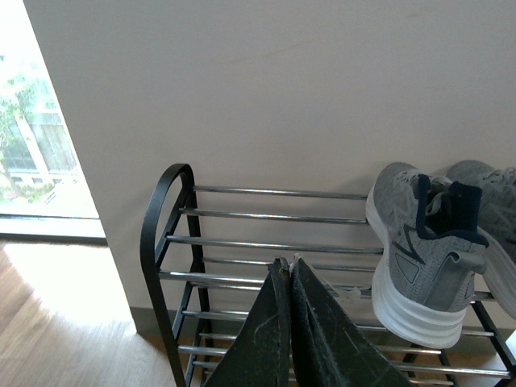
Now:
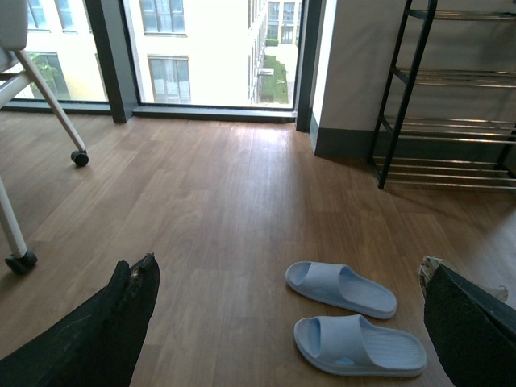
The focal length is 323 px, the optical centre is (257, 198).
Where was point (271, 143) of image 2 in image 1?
hidden
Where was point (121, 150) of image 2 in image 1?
hidden
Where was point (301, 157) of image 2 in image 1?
hidden
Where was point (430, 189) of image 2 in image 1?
hidden
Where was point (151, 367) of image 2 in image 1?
out of view
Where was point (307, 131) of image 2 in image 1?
hidden
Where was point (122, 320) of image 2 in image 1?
on the gripper
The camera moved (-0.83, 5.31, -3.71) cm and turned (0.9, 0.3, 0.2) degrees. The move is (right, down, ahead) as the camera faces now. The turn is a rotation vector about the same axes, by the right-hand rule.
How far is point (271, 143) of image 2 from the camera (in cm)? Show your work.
In image 1: hidden, so can't triangulate
Depth by eye ~ 138.7 cm
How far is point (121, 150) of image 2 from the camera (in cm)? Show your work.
In image 1: hidden, so can't triangulate
Depth by eye ~ 132.7 cm
